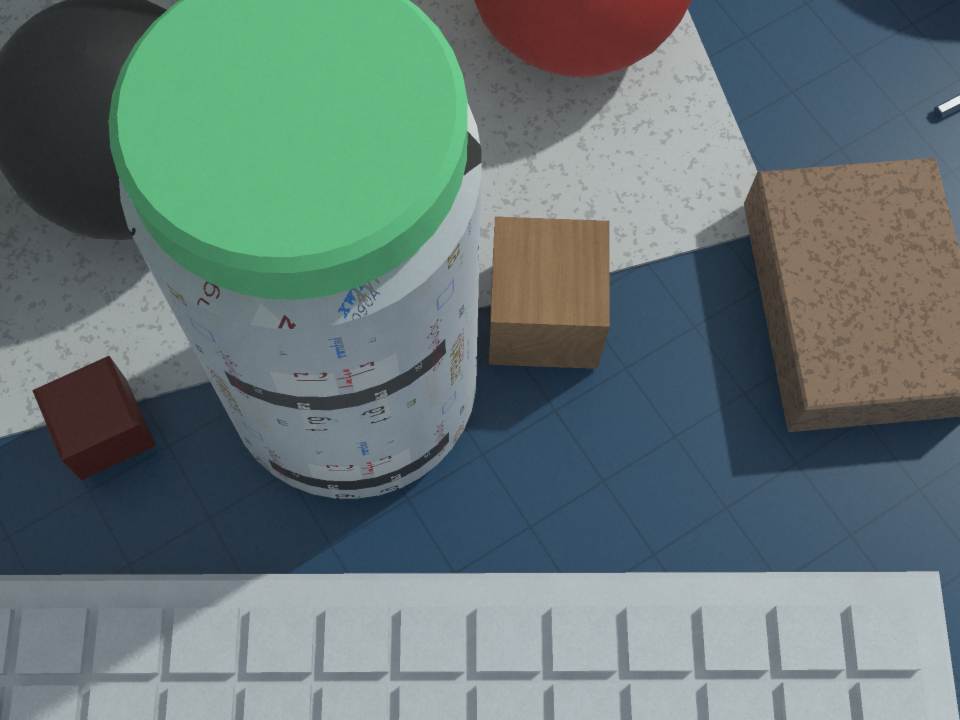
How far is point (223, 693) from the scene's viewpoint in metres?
0.311

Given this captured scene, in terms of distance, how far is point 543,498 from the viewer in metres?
0.348

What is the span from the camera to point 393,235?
0.216m

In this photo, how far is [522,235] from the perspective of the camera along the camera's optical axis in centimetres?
34.0

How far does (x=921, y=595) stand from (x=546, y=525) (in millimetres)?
99

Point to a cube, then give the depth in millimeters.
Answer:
(93, 418), 330 millimeters

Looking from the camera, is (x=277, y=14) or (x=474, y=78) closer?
(x=277, y=14)

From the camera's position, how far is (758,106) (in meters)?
0.394

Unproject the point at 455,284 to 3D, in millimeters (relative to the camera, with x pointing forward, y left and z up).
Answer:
(251, 5, 15)

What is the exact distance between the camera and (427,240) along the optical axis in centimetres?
22.8

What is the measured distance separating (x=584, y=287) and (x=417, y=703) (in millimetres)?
115

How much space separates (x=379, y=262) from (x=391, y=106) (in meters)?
0.028

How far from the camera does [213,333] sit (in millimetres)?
243

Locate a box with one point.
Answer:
[859, 292]

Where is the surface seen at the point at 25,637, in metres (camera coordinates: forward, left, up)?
(0.316, 0.113, -0.069)

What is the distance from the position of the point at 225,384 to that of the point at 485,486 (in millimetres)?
96

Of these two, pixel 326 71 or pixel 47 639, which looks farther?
pixel 47 639

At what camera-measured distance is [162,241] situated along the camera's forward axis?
22.1 cm
